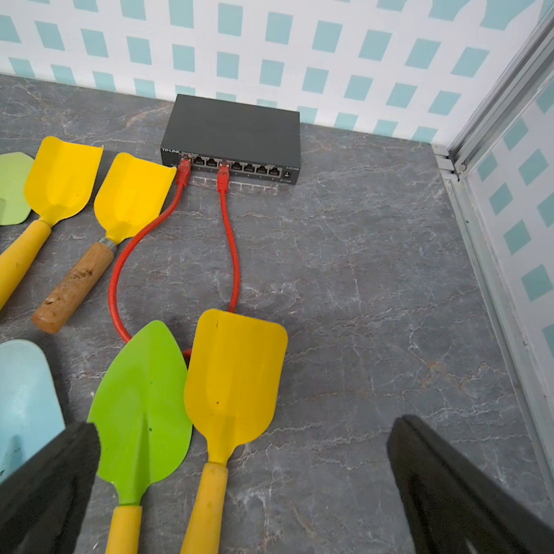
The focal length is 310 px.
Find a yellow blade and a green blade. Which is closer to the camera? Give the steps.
Yellow blade: pixel (61, 179), depth ≈ 33.0 cm
Green blade: pixel (137, 410), depth ≈ 23.4 cm
Comparison: 23.4 < 33.0
Answer: green blade
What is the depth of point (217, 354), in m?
0.253
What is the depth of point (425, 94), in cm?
44.1
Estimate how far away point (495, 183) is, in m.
0.423
